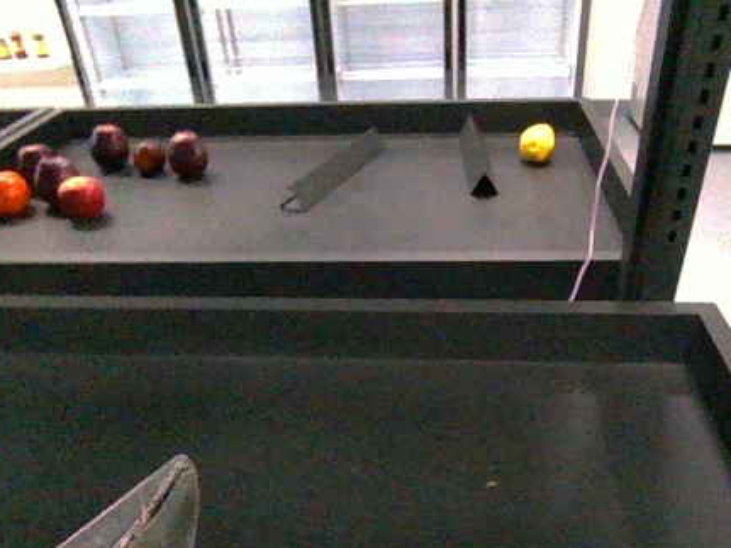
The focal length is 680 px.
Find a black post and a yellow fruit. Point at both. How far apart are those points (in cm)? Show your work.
Black post: pixel (691, 107), depth ≈ 66.0 cm
Yellow fruit: pixel (536, 141), depth ≈ 131.9 cm
Offset across the image ≈ 15.8 cm
Depth offset = 131.9 − 66.0 = 65.9 cm
Total distance = √(offset across the image² + depth offset²) = √(15.8² + 65.9²) = 67.8 cm
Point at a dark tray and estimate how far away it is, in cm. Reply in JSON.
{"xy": [387, 480], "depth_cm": 65.0}
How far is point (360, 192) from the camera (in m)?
1.246
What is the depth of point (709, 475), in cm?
64.8
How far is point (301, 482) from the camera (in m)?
0.650
